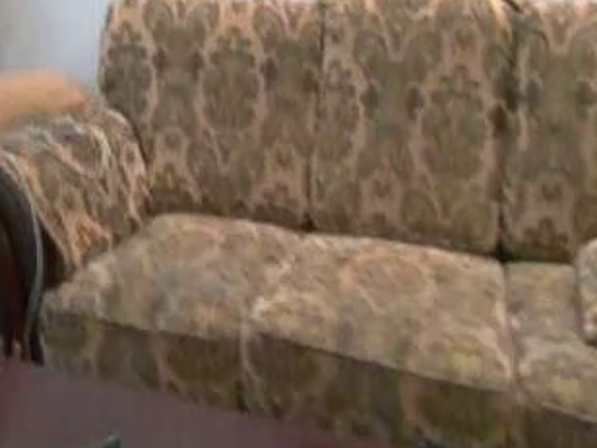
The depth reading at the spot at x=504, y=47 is 1.8 m.
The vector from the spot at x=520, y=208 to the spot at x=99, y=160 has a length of 1.2 m.
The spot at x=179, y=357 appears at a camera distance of 1.4 m.
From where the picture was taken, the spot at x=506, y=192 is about 1.8 m away.
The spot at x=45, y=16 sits 2.4 m from the camera.
